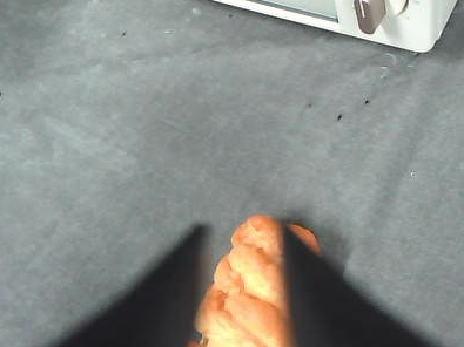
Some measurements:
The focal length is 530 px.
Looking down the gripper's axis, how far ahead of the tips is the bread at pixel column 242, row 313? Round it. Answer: Estimated 12 cm.
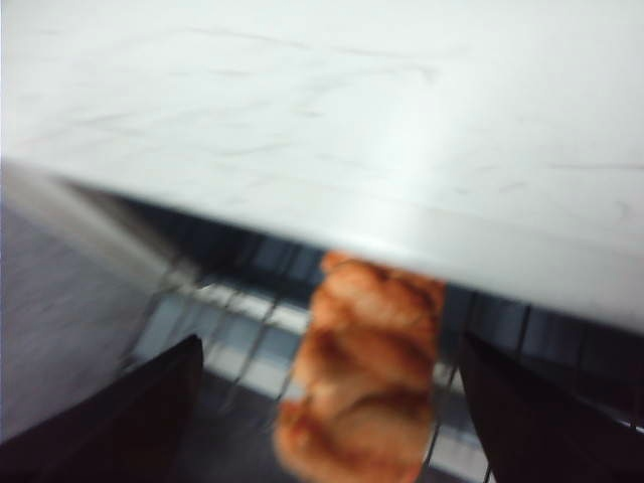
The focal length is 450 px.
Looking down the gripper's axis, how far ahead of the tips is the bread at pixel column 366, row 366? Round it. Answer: Estimated 3 cm.
